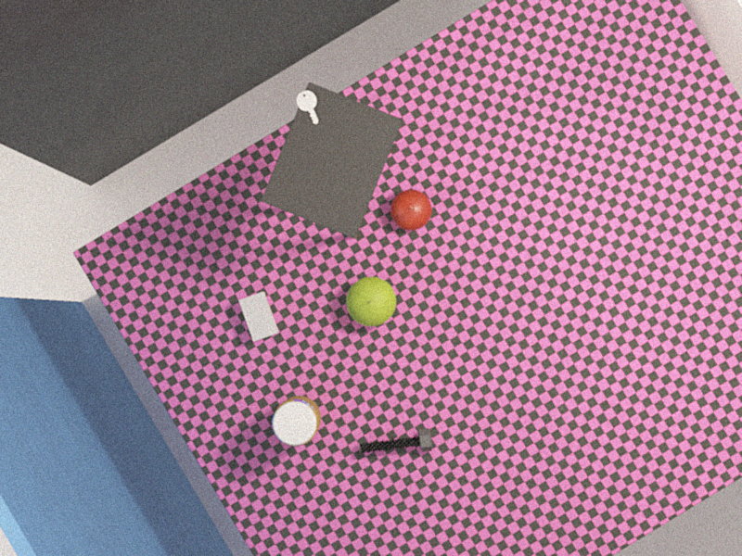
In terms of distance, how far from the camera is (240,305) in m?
2.085

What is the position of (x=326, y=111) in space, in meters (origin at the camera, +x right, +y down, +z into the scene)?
(-0.062, -0.230, 1.857)

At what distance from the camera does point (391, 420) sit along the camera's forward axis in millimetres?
2112

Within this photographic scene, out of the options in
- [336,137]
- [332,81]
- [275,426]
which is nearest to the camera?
[336,137]

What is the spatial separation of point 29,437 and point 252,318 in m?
0.389

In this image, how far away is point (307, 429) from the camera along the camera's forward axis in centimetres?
199.2

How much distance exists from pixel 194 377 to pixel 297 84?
0.899 m

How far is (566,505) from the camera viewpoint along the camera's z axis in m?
2.106

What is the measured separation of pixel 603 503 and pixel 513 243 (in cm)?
43.3

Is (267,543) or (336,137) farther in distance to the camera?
(267,543)

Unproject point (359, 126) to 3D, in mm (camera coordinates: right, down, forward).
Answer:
(-16, -210, 1856)

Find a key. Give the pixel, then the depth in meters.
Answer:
(308, 104), 1.854 meters

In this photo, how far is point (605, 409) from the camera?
2.111 m

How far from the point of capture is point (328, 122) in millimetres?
1857

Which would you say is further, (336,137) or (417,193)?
(417,193)

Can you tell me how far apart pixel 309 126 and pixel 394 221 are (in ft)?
0.939

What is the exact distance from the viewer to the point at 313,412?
199.5cm

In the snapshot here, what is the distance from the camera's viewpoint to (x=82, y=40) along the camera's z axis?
6.165ft

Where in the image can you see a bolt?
[400,443]
